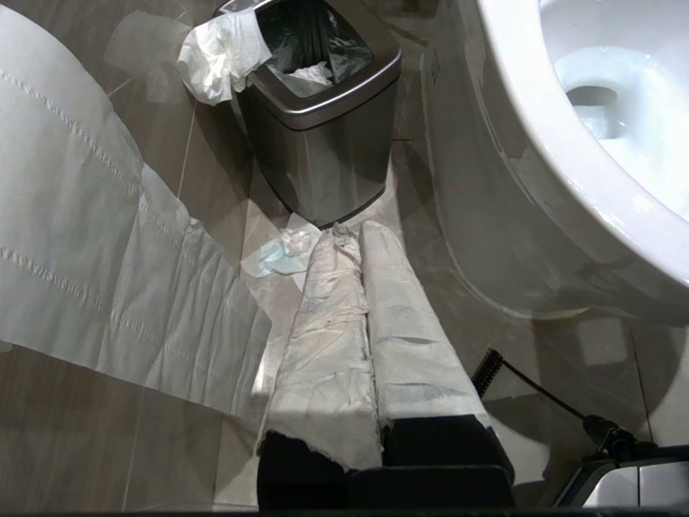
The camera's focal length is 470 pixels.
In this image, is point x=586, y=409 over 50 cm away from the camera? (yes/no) Yes
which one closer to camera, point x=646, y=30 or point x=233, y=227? Point x=646, y=30
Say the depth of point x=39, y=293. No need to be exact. 14 cm
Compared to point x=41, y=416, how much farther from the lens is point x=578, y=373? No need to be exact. 42 cm
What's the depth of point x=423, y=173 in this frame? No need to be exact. 85 cm
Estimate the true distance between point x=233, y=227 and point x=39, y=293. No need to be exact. 62 cm
